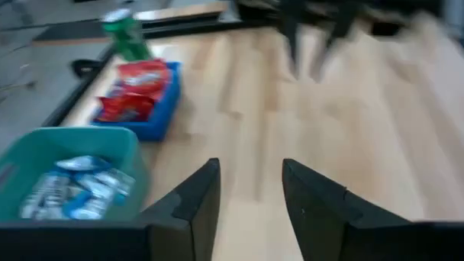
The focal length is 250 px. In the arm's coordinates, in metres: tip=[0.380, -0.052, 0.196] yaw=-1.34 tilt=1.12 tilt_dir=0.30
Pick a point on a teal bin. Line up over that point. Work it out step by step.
Teal bin: pixel (49, 145)
Where the gripper would land: below the picture
Error right in the picture ≈ -0.311 m
Error up in the picture ≈ 0.177 m
Picture right, in the arm's axes = (cos(yaw), sin(yaw)) = (cos(-1.34), sin(-1.34)) = (0.229, -0.973)
Picture up, in the arm's axes = (-sin(yaw), cos(yaw)) = (0.973, 0.229)
Move = error right × picture right + error up × picture up = -0.311 × (0.229, -0.973) + 0.177 × (0.973, 0.229) = (0.101, 0.343) m
Goal = tip + move = (0.380, -0.052) + (0.101, 0.343) = (0.481, 0.291) m
Length of the move = √(0.101² + 0.343²) = 0.358 m
Lined up before moving (within 0.02 m)? 0.358 ≥ 0.02, so no
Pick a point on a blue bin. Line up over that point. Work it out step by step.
Blue bin: pixel (149, 130)
Where the gripper would land: below the picture
Error right in the picture ≈ -0.157 m
Error up in the picture ≈ 0.192 m
Picture right, in the arm's axes = (cos(yaw), sin(yaw)) = (cos(-1.34), sin(-1.34)) = (0.229, -0.973)
Picture up, in the arm's axes = (-sin(yaw), cos(yaw)) = (0.973, 0.229)
Move = error right × picture right + error up × picture up = -0.157 × (0.229, -0.973) + 0.192 × (0.973, 0.229) = (0.151, 0.197) m
Goal = tip + move = (0.380, -0.052) + (0.151, 0.197) = (0.531, 0.145) m
Length of the move = √(0.151² + 0.197²) = 0.248 m
Lined up before moving (within 0.02 m)? 0.248 ≥ 0.02, so no
